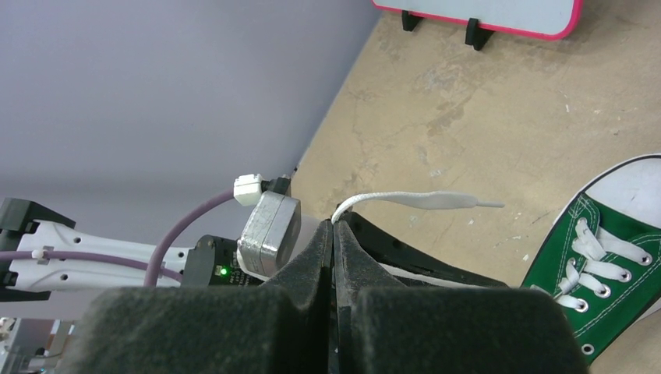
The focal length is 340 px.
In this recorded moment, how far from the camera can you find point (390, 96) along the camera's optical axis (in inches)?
22.00

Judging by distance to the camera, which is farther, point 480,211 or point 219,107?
point 219,107

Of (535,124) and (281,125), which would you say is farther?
(281,125)

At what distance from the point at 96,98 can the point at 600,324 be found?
727mm

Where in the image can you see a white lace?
[437,200]

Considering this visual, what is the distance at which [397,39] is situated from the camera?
586 mm

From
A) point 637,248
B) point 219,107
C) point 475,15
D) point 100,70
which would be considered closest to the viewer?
point 637,248

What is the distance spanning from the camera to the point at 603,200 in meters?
0.260

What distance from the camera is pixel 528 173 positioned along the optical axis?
0.349 meters

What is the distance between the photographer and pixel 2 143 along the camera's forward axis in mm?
544

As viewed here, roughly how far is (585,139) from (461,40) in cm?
23.2

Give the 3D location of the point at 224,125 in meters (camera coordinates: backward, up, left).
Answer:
(-0.683, 0.137, 0.226)

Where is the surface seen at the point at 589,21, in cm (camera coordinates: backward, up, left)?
(-34.4, 17.6, -26.0)

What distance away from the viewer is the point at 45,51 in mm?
513

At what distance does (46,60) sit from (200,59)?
22.5 centimetres

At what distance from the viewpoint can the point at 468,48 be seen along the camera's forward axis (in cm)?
45.6

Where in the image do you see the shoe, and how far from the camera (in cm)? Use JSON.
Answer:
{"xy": [609, 257], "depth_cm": 23.8}

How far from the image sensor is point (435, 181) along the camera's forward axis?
1.448 feet

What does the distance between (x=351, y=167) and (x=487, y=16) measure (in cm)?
29.3
